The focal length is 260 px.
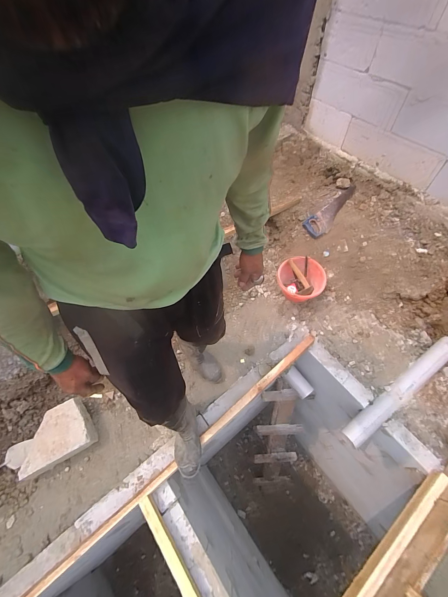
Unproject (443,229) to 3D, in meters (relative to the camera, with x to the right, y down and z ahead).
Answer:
(1.110, -0.347, 1.306)

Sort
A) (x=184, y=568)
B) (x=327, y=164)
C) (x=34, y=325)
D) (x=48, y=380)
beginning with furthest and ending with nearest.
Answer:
(x=327, y=164) → (x=48, y=380) → (x=184, y=568) → (x=34, y=325)

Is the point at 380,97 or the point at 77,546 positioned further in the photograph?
the point at 380,97

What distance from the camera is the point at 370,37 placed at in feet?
3.797

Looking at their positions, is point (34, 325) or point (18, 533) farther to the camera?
point (18, 533)

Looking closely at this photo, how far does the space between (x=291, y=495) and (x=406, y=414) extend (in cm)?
151.0

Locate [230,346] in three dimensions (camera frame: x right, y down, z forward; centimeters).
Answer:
(3.4, 24.1, 129.1)

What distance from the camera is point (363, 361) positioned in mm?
1217

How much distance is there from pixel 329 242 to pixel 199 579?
59.72 inches

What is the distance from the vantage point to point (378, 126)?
4.357 ft

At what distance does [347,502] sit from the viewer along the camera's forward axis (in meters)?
2.055

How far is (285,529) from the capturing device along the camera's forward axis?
1.996 metres

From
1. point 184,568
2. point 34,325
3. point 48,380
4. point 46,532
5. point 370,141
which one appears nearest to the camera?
point 34,325

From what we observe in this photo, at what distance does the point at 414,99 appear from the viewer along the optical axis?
1.148 metres

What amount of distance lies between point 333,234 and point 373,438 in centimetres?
103.1

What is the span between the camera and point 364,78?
4.143 feet

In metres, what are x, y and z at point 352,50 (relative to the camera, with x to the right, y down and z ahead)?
(0.619, -1.192, 1.242)

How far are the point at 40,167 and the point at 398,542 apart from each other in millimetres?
1363

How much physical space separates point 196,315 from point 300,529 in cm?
231.9

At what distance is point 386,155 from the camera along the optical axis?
1.382m

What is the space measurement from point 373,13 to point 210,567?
226.0cm

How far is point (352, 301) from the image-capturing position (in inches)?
53.80
